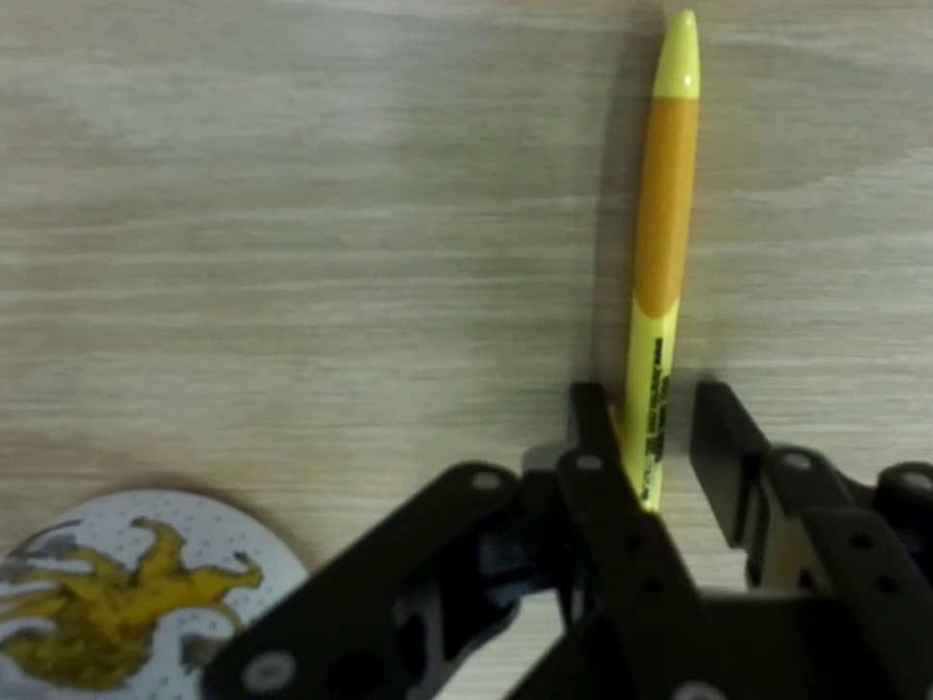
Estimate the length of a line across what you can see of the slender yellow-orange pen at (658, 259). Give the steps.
True span ≈ 1.1 cm
Edge pixels: (634, 257), (684, 262)
Span in the image = √((684 - 634)² + (262 - 257)²) = 50 px
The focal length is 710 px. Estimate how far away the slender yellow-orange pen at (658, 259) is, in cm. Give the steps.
Distance = focal length × true span / span in the image = 710 × 1.1 / 50 = 15.6 cm
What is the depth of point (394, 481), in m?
0.175
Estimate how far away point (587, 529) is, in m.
0.100
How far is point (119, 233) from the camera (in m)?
0.154
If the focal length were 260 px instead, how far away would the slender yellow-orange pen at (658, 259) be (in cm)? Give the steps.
Distance = focal length × true span / span in the image = 260 × 1.1 / 50 = 5.7 cm
